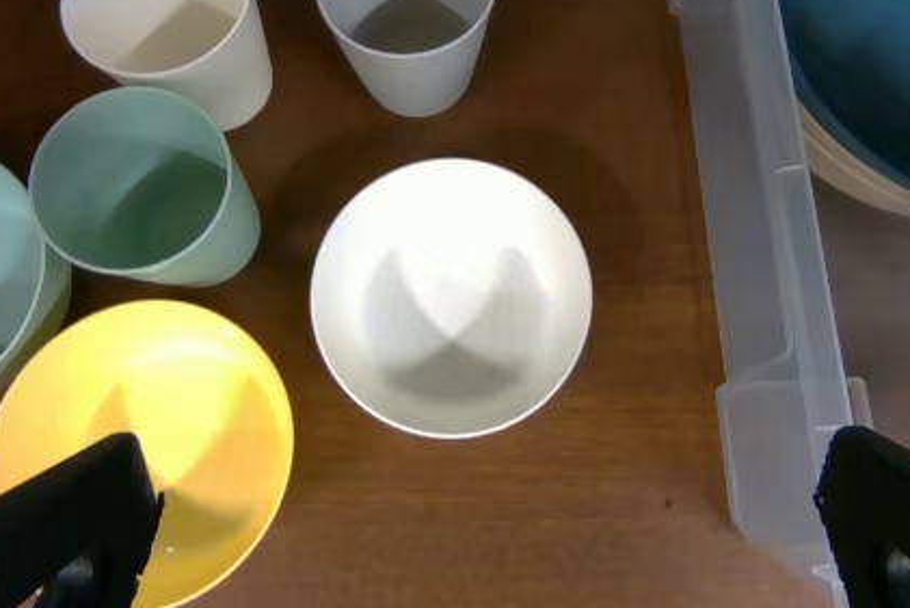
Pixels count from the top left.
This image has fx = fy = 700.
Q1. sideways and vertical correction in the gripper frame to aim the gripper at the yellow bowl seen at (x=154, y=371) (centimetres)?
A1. Move the gripper 16 centimetres to the left and 13 centimetres down.

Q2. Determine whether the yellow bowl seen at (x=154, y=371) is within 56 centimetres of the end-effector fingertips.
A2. yes

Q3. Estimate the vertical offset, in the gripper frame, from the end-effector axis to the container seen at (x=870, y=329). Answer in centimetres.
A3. The gripper's vertical error to the container seen at (x=870, y=329), expressed in its own frame, is 13 centimetres down.

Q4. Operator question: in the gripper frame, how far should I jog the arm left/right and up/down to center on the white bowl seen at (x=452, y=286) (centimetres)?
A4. The sideways and vertical offset from the gripper's axis to the white bowl seen at (x=452, y=286) is 2 centimetres to the left and 11 centimetres down.

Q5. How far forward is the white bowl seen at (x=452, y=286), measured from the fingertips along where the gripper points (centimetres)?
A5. 22 centimetres from the fingertips.

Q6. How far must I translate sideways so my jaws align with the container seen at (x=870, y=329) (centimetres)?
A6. Should be 19 centimetres to the right.

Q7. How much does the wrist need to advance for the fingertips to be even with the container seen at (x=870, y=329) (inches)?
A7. Roughly 9 inches.

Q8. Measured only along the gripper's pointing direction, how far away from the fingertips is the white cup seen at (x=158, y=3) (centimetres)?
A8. Roughly 28 centimetres ahead of the tips.

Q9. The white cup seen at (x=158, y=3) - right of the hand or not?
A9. no

